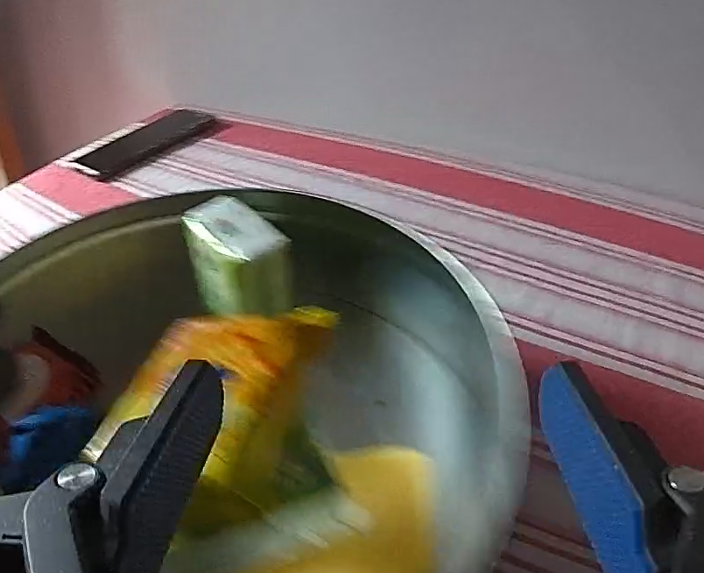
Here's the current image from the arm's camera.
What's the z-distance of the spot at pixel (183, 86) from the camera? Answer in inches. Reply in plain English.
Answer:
From the look of it, the spot at pixel (183, 86) is 22.9 inches from the camera.
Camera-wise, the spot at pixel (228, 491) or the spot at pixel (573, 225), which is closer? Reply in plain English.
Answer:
Weighing the spot at pixel (228, 491) against the spot at pixel (573, 225) for camera distance, the nearer is the spot at pixel (228, 491).
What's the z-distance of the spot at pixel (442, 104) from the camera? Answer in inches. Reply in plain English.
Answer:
The spot at pixel (442, 104) is at a depth of 16.9 inches.
